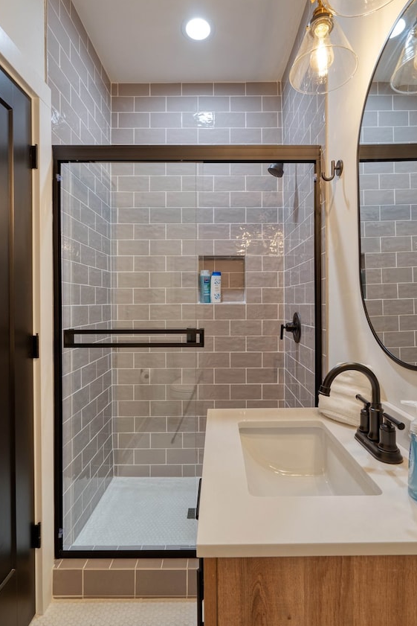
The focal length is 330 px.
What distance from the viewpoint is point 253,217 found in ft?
7.85

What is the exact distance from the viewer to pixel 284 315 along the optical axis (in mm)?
2350

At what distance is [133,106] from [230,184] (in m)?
0.94

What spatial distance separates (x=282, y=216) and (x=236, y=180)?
0.42 meters

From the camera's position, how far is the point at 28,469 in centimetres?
140

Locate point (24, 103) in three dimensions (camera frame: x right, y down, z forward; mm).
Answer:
(-737, -841, 1337)

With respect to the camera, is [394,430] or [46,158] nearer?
[394,430]

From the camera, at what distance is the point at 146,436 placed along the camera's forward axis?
2.06 meters

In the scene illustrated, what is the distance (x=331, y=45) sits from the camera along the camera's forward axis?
0.99 m

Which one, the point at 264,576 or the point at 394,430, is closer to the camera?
the point at 264,576

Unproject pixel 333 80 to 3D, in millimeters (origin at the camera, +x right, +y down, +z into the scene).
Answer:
(405, -752, 1047)

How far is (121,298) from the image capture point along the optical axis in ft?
5.64

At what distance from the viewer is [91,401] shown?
1899mm

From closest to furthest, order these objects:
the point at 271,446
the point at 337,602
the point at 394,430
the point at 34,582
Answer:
the point at 337,602 → the point at 394,430 → the point at 271,446 → the point at 34,582

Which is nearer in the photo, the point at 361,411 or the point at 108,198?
the point at 361,411

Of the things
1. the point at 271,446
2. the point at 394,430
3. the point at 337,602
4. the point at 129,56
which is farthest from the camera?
the point at 129,56

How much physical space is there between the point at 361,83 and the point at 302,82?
226 mm

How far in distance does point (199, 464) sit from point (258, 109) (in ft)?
8.12

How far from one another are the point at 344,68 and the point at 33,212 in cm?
131

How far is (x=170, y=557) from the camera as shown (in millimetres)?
1533

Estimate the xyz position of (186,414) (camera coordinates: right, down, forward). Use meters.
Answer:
(-0.13, 0.61, 2.04)

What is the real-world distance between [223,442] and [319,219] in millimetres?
1122

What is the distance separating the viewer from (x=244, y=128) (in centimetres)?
241
